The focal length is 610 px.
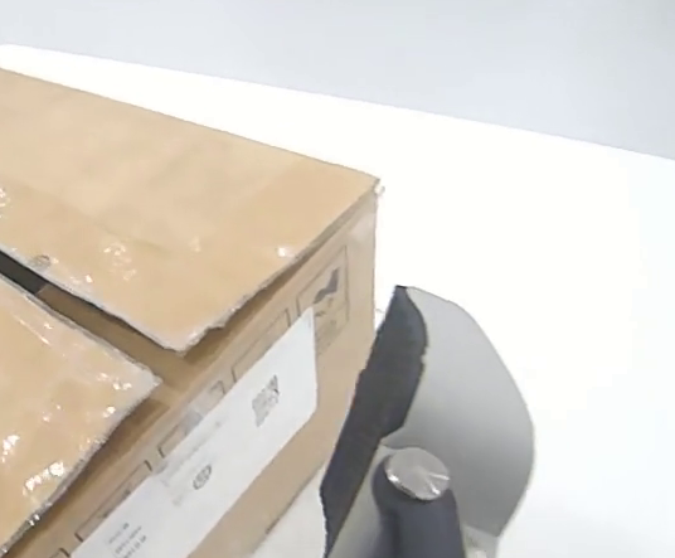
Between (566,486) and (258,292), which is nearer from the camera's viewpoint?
(258,292)

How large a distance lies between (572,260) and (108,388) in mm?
341

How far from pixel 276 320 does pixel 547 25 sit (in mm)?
1887

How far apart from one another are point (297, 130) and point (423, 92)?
1.218 meters

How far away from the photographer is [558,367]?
15.19 inches

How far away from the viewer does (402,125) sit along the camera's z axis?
549mm

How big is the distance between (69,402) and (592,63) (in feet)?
5.923

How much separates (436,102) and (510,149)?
1.200 meters

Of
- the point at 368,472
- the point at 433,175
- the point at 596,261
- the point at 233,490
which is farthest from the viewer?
the point at 433,175

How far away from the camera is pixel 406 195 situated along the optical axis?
1.608ft

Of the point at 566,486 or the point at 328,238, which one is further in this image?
the point at 566,486

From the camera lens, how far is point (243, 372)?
0.219 metres

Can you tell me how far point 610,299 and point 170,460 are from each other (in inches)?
12.28

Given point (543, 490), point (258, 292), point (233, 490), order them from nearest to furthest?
point (258, 292)
point (233, 490)
point (543, 490)

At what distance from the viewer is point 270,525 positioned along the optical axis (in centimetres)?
31.4

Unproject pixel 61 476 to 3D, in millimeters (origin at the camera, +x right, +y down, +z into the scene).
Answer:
(-81, 59, 161)

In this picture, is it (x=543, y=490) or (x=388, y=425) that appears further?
(x=543, y=490)

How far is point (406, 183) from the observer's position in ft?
1.640

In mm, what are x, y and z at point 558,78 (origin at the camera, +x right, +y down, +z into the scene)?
(527, -490, 1707)

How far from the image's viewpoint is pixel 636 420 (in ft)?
1.190

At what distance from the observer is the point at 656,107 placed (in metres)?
1.611

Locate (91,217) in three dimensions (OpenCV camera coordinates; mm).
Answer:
(-105, -27, 245)

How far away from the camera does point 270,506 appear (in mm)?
300
